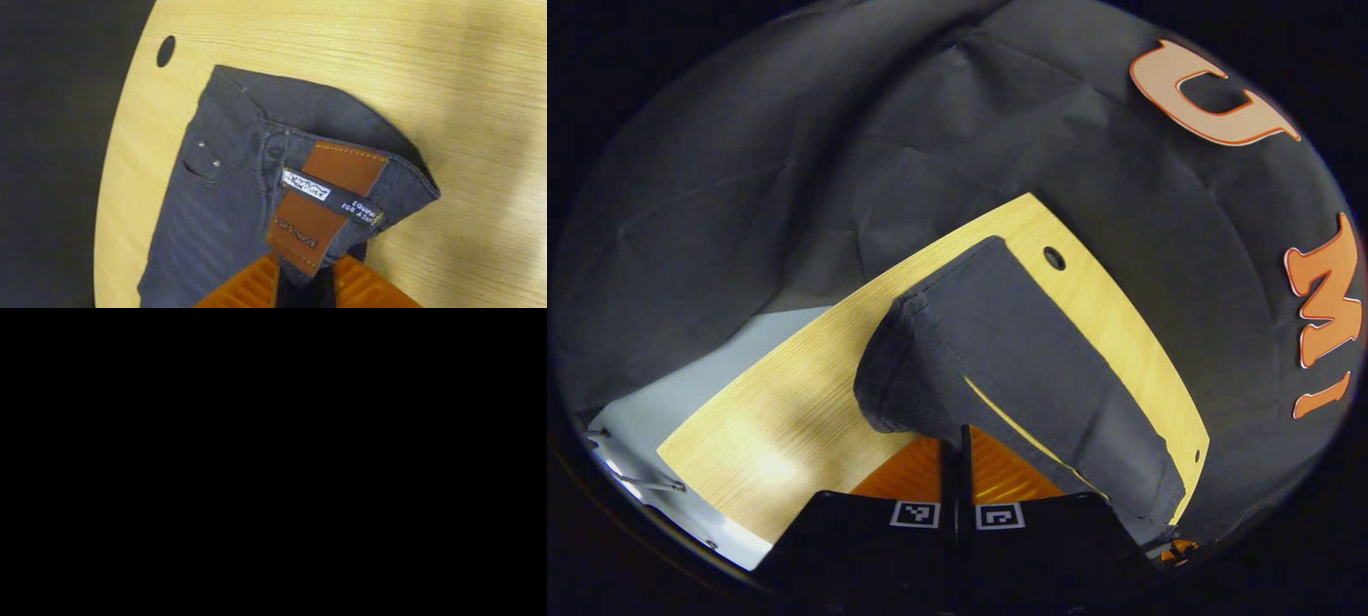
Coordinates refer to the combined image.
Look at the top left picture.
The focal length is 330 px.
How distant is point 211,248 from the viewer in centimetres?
30.7

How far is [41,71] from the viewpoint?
420mm

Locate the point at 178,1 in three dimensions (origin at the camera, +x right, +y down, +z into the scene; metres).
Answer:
(-0.162, -0.275, 0.455)

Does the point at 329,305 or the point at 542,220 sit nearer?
the point at 329,305

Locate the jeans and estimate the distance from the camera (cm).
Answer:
(248, 190), 28.0 cm

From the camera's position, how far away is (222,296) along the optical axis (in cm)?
10.7

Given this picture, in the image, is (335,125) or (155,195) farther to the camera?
(155,195)

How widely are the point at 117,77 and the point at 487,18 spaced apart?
592mm

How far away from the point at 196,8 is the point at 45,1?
0.269 metres

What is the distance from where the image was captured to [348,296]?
0.105 meters

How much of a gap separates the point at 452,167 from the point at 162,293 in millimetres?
375

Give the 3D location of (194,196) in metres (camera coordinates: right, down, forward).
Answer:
(-0.085, 0.052, 0.335)

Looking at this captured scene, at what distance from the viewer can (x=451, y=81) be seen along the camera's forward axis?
0.587 ft

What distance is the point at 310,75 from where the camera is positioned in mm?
254

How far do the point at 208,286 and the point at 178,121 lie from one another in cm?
22.0

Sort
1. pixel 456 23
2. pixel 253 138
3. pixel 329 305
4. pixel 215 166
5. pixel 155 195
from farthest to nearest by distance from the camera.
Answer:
pixel 155 195
pixel 215 166
pixel 253 138
pixel 456 23
pixel 329 305

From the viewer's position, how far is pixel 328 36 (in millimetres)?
246

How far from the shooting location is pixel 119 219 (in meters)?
0.494
